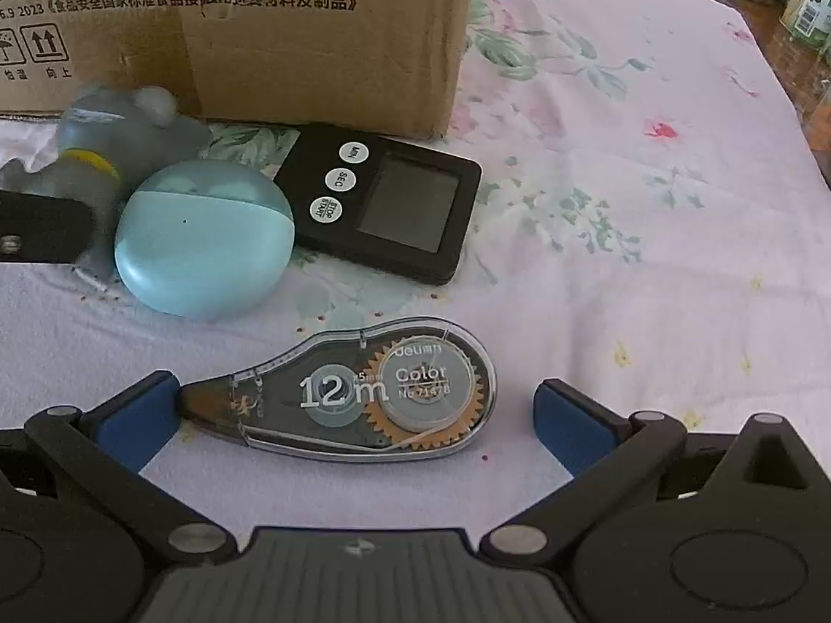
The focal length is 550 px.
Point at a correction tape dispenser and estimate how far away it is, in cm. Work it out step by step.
Position in the image: (370, 391)
Edges: (193, 420), (495, 377)
Size in pixels = √((495 - 193)² + (420 - 377)²) = 305 px
Actual size ≈ 8.3 cm
Depth = focal length · actual size / size in pixels = 550 · 8.3 / 305 = 15.0 cm
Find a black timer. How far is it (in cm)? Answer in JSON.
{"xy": [385, 211], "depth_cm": 17.9}
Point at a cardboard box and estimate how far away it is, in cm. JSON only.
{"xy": [201, 39], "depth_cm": 17.6}
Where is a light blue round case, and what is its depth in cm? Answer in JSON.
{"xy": [201, 247], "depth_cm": 15.1}
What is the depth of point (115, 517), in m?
0.06
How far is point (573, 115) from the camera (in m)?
0.22
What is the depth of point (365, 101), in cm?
19.1
